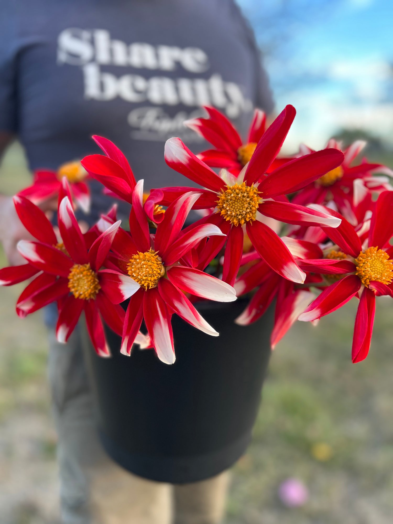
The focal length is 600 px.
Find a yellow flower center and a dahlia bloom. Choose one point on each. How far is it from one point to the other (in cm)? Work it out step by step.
Yellow flower center: pixel (239, 203), depth: about 39.7 cm
Dahlia bloom: pixel (164, 273), depth: about 40.9 cm
Offset in the image plane: about 6.8 cm
Depth offset = 40.9 - 39.7 = 1.2 cm
Total distance = sqrt(offset in the image plane^2 + depth offset^2) = sqrt(6.8^2 + 1.2^2) = 6.9 cm
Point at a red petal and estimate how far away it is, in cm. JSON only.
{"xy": [299, 172], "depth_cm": 38.4}
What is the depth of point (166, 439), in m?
0.591
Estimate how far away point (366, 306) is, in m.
0.406
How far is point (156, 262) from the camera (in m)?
0.402
